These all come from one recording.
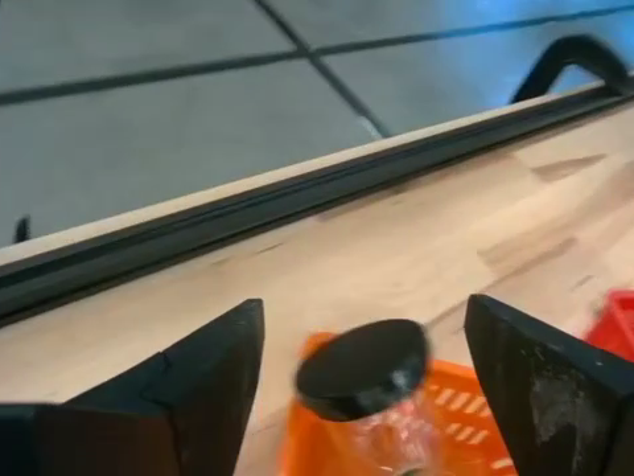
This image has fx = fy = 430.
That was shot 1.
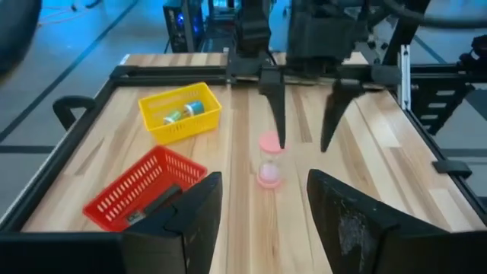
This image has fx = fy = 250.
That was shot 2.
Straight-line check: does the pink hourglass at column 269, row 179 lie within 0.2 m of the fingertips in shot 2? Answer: no
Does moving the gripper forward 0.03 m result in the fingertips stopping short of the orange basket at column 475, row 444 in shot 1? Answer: yes
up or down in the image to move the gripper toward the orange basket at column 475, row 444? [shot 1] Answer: down
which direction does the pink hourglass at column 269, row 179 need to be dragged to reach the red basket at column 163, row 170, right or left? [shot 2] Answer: left
